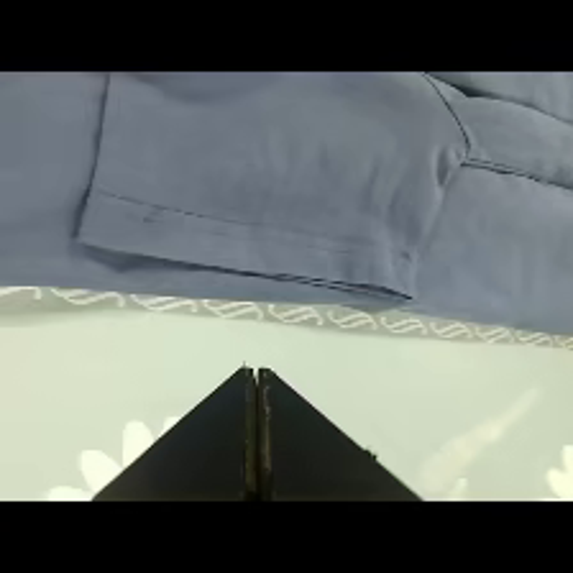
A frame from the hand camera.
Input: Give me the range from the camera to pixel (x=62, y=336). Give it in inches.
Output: Pixel (x=62, y=336) sits about 10.3 in away.
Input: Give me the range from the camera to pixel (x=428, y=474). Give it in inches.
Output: Pixel (x=428, y=474) sits about 14.0 in away.
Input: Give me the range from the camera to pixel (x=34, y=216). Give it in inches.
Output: Pixel (x=34, y=216) sits about 10.0 in away.
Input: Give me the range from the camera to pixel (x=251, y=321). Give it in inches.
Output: Pixel (x=251, y=321) sits about 11.9 in away.
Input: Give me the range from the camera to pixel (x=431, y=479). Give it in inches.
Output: Pixel (x=431, y=479) sits about 14.0 in away.
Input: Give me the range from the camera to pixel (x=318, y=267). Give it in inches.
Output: Pixel (x=318, y=267) sits about 12.4 in away.
